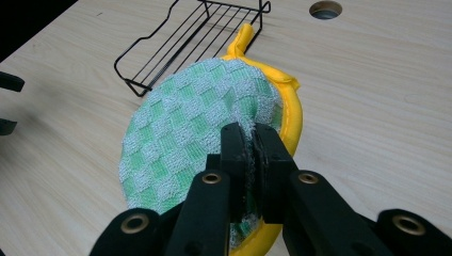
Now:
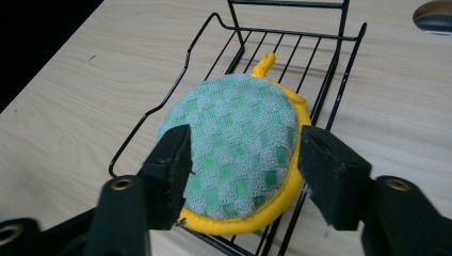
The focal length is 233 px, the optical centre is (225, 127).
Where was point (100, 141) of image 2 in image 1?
[103, 66]
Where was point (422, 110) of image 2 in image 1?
[297, 55]
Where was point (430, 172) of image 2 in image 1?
hidden
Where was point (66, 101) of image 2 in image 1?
[77, 41]
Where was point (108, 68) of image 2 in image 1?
[111, 22]
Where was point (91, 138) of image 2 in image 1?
[96, 64]
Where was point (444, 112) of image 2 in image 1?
[306, 56]
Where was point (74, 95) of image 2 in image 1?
[83, 38]
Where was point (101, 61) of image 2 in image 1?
[107, 17]
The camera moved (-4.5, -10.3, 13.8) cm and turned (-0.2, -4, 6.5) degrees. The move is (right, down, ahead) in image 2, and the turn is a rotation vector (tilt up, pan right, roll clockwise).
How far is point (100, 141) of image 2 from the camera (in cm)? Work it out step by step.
In image 1: (103, 66)
Lens distortion: small
Without the rotation = (103, 66) rotated by (0.2, 4, -6.5) degrees = (117, 80)
Shift in y = 80 - 141 = -61 px
Pixels from centre = 80 - 127 = -47 px
Depth = (focal length × move down - pixels from centre × move ahead) / shift = (233 × (-10.3) - (-47) × 13.8) / (-61) = (-2399.9 - (-648.6)) / (-61) = -1751.3 / (-61) = 28.7 cm
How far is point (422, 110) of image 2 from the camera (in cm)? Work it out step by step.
In image 1: (297, 55)
Lens distortion: small
Without the rotation = (297, 55) rotated by (0.2, 4, -6.5) degrees = (306, 44)
Shift in x = 306 - 422 = -116 px
Pixels from centre = 306 - 225 = 81 px
Depth = (focal length × move right - pixels from centre × move ahead) / shift = (233 × (-4.5) - 81 × 13.8) / (-116) = (-1048.5 - 1117.8) / (-116) = -2166.3 / (-116) = 18.7 cm
